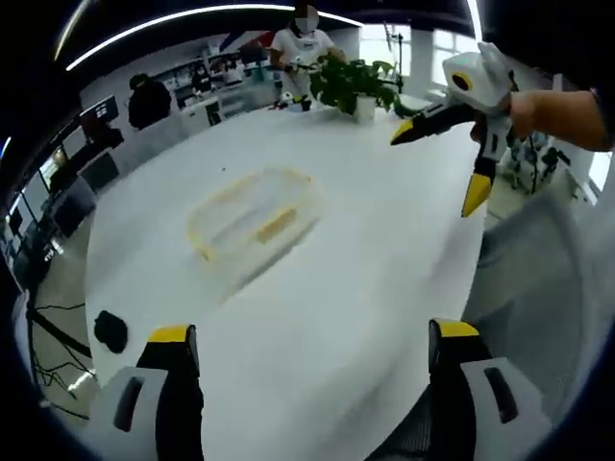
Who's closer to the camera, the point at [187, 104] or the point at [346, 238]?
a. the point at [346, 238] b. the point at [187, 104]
a
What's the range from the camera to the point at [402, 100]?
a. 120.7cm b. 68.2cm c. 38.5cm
a
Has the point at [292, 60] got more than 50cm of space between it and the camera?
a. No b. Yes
b
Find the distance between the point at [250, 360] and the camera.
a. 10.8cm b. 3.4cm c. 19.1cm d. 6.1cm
c
